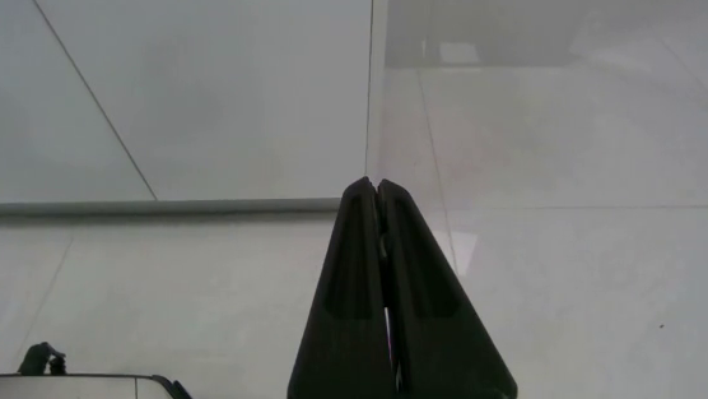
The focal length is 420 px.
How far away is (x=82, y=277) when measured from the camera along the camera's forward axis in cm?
78.1

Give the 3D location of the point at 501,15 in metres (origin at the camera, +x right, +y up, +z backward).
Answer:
(0.385, 0.481, -1.082)

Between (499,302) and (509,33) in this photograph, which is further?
(509,33)

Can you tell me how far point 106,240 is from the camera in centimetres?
82.9

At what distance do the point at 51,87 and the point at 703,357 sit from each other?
108.0cm

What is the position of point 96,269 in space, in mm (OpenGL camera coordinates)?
(-506, -138, -790)

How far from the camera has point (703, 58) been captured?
1.154 meters

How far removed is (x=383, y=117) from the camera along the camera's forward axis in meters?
1.019

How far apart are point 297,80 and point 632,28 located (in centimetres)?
121.0

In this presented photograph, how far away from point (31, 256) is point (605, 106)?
1352mm

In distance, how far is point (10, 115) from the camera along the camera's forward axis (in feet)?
1.940

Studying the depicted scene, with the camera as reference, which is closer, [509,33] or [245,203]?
[245,203]

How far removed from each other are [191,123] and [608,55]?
115.5 cm

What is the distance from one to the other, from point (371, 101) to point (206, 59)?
0.749 ft

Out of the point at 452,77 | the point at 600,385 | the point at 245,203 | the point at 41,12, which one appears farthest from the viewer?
the point at 452,77

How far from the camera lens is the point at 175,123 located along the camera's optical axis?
1.975 ft

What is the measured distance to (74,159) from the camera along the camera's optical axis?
678 millimetres

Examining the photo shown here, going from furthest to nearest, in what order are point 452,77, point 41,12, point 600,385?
point 452,77
point 600,385
point 41,12

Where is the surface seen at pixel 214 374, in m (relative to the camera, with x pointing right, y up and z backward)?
(-0.232, -0.290, -0.672)

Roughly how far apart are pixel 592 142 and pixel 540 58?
0.339 meters

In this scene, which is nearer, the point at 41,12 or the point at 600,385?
the point at 41,12

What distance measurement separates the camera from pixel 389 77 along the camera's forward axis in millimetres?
1124

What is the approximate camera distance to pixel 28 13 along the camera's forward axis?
0.471 meters
